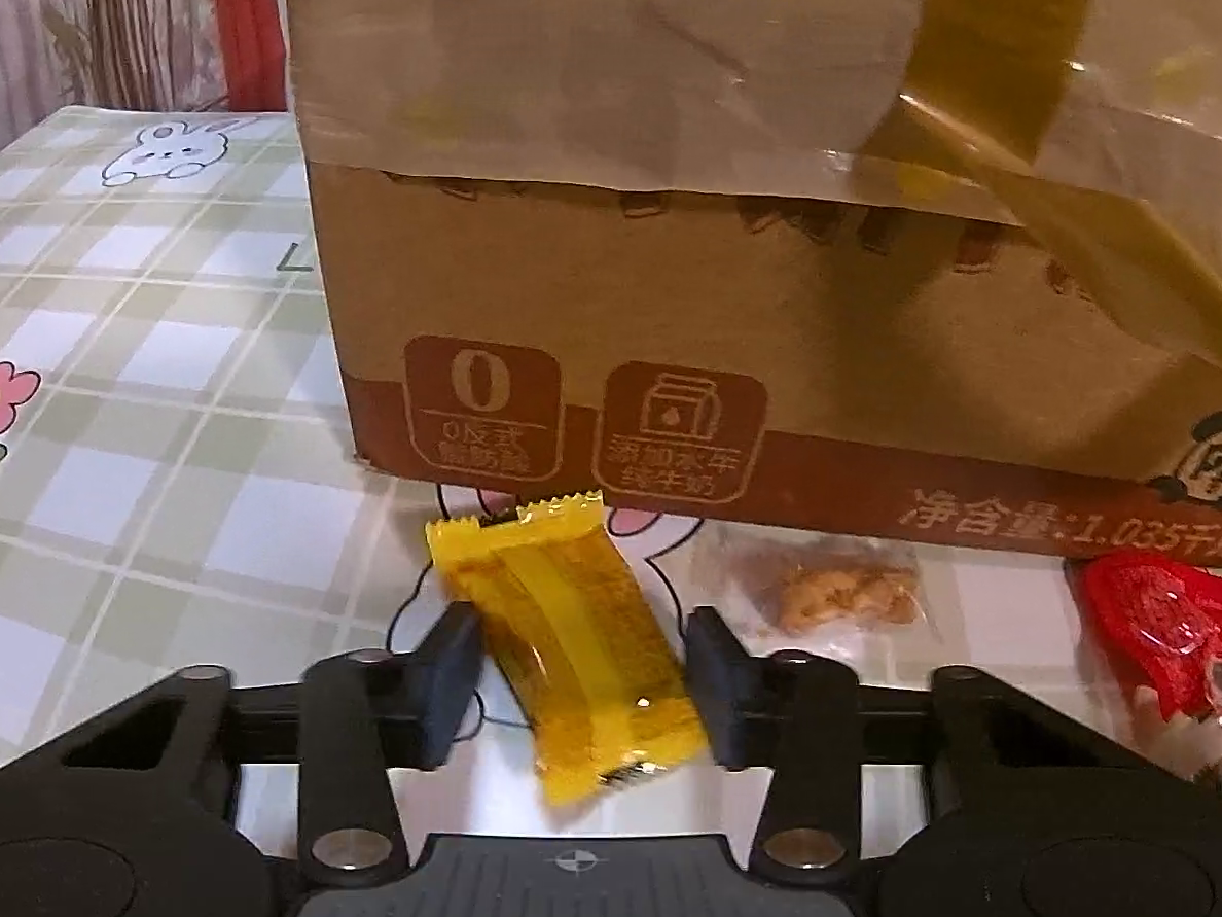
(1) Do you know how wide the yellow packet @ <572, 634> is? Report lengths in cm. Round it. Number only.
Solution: 3
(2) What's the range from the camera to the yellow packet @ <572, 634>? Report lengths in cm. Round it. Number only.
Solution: 15
